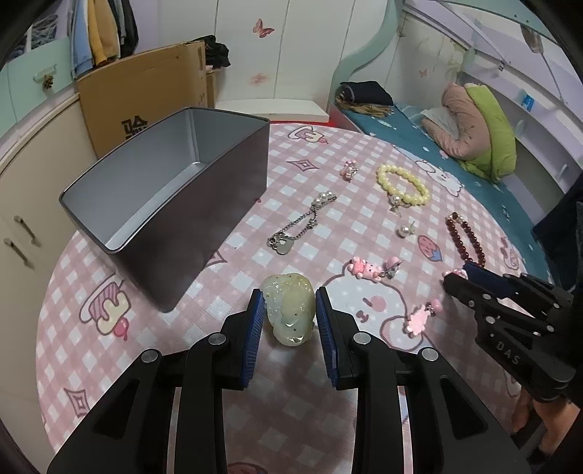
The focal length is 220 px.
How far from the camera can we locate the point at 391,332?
0.442ft

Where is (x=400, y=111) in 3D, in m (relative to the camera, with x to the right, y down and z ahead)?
(0.866, -1.018, 1.363)

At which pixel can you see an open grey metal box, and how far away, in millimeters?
[164,204], 93 millimeters

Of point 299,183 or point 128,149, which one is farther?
point 299,183

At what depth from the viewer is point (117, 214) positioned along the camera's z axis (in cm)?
15.5

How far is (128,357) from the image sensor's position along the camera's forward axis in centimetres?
10.3

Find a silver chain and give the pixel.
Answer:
(302,226)

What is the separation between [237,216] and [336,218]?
8.4cm

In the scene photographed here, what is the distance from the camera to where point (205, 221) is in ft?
0.439

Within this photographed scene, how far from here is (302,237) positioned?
0.579 feet

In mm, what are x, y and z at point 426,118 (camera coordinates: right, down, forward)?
(939, -841, 1139)

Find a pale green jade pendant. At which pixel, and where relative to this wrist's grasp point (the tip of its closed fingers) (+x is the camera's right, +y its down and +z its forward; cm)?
[290,310], offset (0.1, 0.1, -1.4)

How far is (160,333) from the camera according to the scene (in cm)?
11.8

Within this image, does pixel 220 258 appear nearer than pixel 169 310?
No

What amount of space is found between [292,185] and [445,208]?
19.1 cm

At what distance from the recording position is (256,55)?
3.268 ft

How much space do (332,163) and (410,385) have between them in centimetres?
23.6

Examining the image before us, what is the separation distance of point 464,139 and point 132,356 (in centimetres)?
156.2

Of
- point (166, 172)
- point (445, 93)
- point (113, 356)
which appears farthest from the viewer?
point (445, 93)

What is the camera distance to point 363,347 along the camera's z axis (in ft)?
0.231
